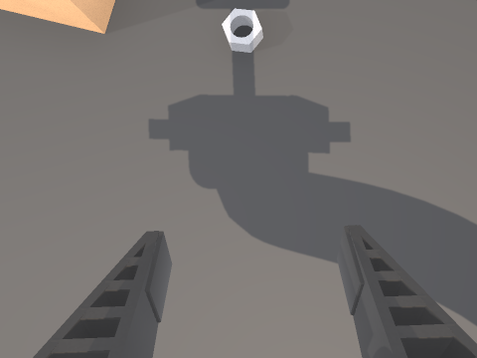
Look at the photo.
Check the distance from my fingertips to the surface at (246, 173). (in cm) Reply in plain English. The separation between the fingertips and the surface at (246, 173) measures 14.7 centimeters.
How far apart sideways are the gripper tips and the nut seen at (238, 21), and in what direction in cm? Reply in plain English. For the fingers to line up with the nut seen at (238, 21), the hand should shift 0.8 centimeters left.
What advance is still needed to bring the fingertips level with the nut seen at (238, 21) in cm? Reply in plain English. Ignoring sideways offset, the nut seen at (238, 21) is ahead of the fingertips along the tool axis by 20.3 centimeters.
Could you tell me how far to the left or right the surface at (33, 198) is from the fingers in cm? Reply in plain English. The left/right gap between the gripper fingers and the surface at (33, 198) measures 16.7 centimeters left.
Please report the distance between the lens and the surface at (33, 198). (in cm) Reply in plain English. The estimated depth of the surface at (33, 198) from the camera is 26.7 centimeters.
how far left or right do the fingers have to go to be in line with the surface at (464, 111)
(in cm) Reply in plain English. The off-center distance of the surface at (464, 111) from the gripper centerline is 15.2 centimeters right.
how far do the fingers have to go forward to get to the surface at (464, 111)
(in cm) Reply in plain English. Depth-wise, along the approach, the surface at (464, 111) lies in front of the fingers by 14.4 centimeters.
